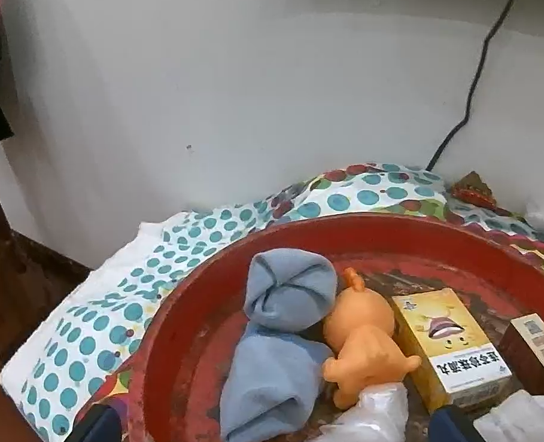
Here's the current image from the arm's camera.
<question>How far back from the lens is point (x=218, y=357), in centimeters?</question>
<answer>24.0</answer>
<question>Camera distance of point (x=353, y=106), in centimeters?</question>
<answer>50.8</answer>
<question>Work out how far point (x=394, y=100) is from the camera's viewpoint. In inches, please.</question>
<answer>18.5</answer>
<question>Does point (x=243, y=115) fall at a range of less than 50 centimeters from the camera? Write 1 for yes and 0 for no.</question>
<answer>0</answer>
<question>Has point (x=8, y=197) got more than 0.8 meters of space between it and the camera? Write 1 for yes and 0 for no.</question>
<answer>1</answer>
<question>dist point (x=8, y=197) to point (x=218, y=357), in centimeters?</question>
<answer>187.9</answer>
